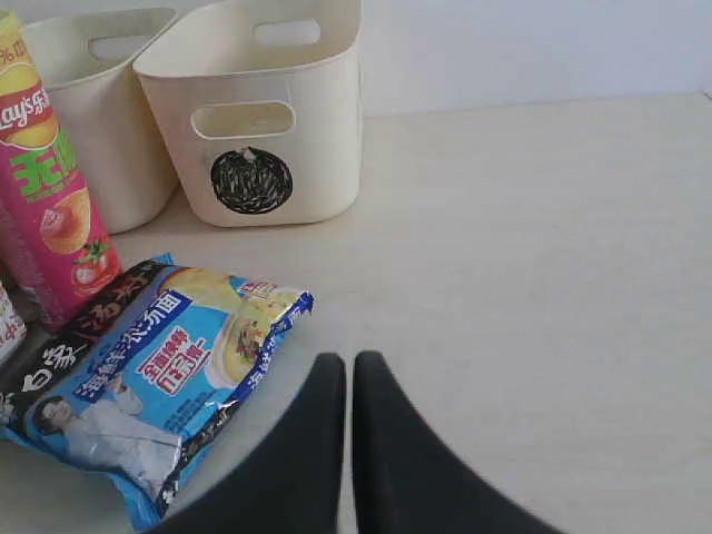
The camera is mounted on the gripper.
Operator: How far is point 290,198 from where the picture was taken?
Robot: That's 46.4 cm.
Operator: What distance separates point 483,139 from the camera?
Robot: The depth is 59.1 cm.
Operator: Point 65,334 is how far from the camera?
Robot: Point 65,334 sits about 35.9 cm away.
Operator: Check whether the distance from the camera to point 511,168 is below 100 cm. True or false?
Robot: True.
Operator: Camera distance of point 144,464?
Robot: About 27.1 cm from the camera.
Operator: What's the camera depth reading for point 108,39?
Robot: About 62.2 cm.
